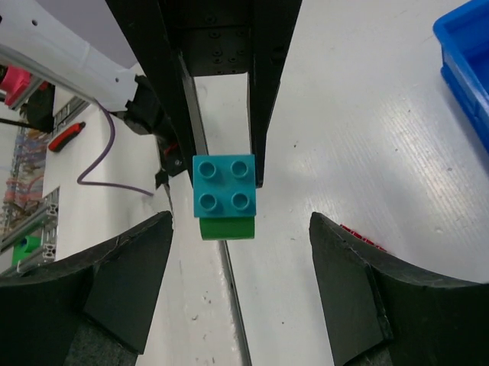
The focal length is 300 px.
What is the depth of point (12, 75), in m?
1.191
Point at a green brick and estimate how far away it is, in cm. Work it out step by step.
Position in the image: (228, 228)
Endpoints: (200, 229), (254, 228)
Size in pixels = √((254 - 200)² + (229 - 228)²) = 54 px
Real size ≈ 3.0 cm
Distance from the camera = focal length × real size / size in pixels = 300 × 3.0 / 54 = 16.7 cm
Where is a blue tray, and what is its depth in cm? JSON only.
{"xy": [461, 30], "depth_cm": 31.8}
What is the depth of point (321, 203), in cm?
41.3
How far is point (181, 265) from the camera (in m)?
0.515
